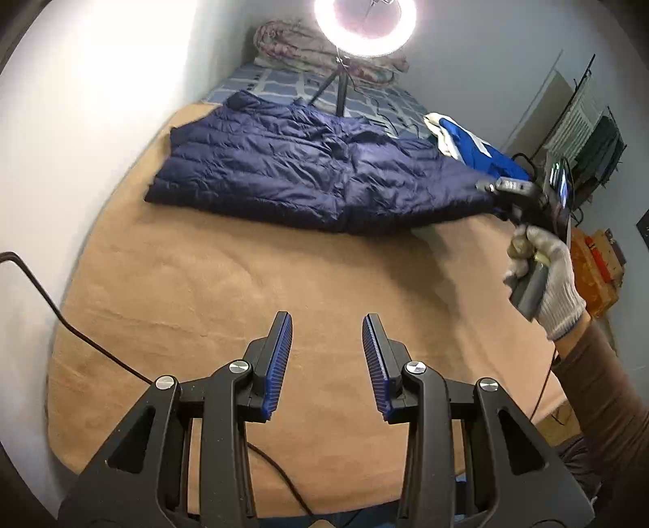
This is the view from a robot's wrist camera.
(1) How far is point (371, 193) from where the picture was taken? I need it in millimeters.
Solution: 364
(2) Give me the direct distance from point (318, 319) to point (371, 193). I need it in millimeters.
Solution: 203
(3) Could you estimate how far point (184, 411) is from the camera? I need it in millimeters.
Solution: 61
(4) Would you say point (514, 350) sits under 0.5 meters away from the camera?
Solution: Yes
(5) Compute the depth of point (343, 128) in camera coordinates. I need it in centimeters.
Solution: 51.2
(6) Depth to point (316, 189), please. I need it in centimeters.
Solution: 37.6
